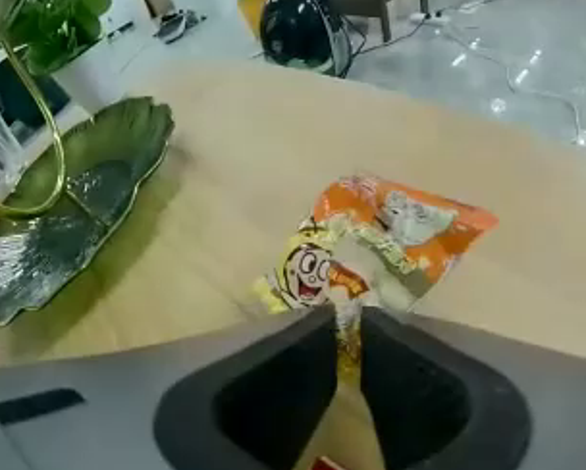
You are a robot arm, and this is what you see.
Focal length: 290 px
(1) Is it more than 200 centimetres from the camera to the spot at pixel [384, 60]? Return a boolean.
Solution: false
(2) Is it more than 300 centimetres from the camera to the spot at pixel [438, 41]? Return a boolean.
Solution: false
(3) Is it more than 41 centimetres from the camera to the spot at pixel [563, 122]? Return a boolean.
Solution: true
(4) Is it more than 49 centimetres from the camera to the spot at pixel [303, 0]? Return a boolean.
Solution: true
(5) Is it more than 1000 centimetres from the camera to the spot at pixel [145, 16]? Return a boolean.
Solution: false
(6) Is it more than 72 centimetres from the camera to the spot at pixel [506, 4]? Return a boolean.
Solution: true
